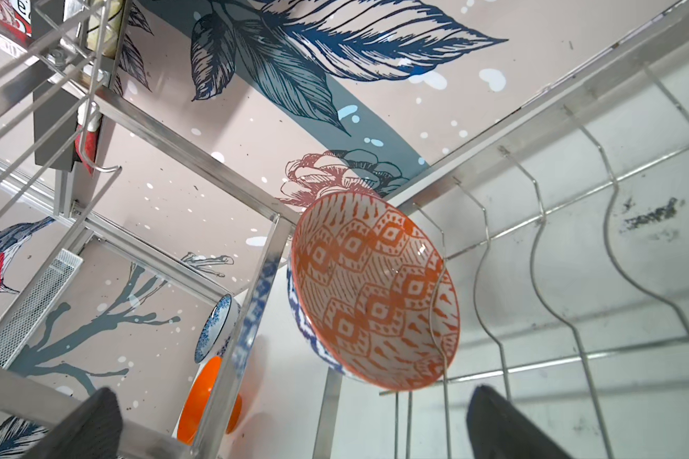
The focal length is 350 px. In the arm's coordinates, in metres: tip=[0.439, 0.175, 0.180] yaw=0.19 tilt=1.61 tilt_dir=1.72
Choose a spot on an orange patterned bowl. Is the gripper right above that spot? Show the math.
Orange patterned bowl: pixel (367, 262)
Where the gripper would land: below the image
Offset right in the image: about -0.011 m
Offset up in the image: about 0.157 m
Image right, in the arm's axes = (cos(yaw), sin(yaw)) = (cos(0.19), sin(0.19)) = (0.982, 0.189)
Image up, in the arm's axes = (-sin(yaw), cos(yaw)) = (-0.189, 0.982)
Move = offset right * image right + offset up * image up = -0.011 * (0.982, 0.189) + 0.157 * (-0.189, 0.982) = (-0.040, 0.152) m
Target = tip + move = (0.439, 0.175) + (-0.040, 0.152) = (0.399, 0.327) m
Distance to move = sqrt((-0.040)^2 + 0.152^2) = 0.157 m
Lined up (within 0.02 m)? 0.157 >= 0.02, so no
